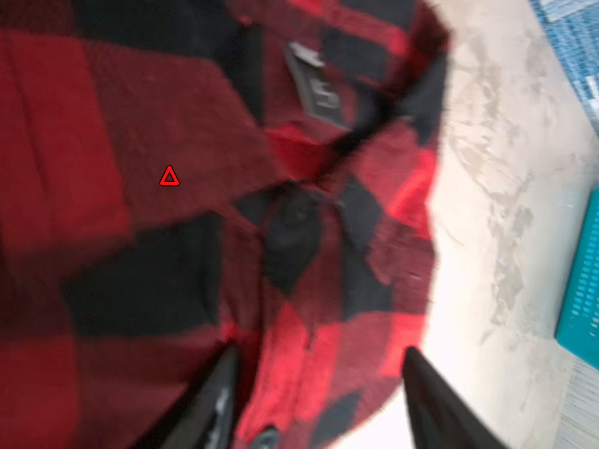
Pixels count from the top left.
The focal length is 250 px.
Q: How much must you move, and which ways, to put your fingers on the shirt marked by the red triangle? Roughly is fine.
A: Left 1 inch, then up 3 inches, then back 0 inches.
